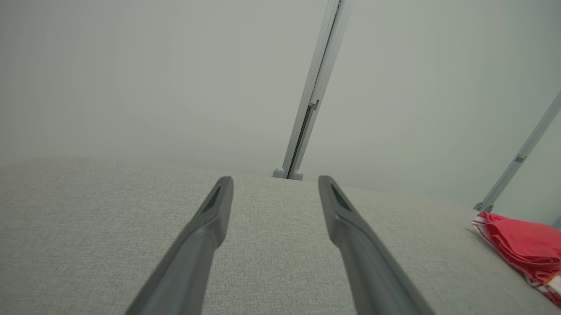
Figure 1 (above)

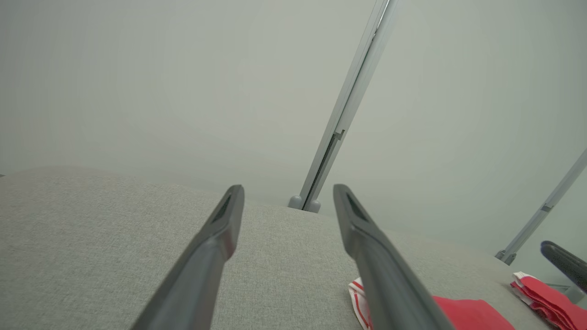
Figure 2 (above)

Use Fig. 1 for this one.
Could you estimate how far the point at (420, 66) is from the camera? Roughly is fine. Approximately 70 cm.
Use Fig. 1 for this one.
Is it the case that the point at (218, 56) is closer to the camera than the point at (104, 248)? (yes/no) No.
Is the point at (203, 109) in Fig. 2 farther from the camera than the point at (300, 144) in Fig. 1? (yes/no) No.
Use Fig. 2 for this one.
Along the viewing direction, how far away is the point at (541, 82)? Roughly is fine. Approximately 72 cm.
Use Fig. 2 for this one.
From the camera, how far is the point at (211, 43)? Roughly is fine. Approximately 57 cm.
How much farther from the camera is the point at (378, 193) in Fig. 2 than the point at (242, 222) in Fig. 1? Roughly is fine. 53 cm.
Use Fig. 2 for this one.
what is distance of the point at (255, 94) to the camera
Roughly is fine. Approximately 63 cm.
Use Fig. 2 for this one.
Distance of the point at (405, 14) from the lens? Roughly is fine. Approximately 60 cm.
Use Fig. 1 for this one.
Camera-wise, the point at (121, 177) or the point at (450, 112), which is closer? The point at (121, 177).
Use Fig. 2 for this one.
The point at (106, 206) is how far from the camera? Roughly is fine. Approximately 29 cm.
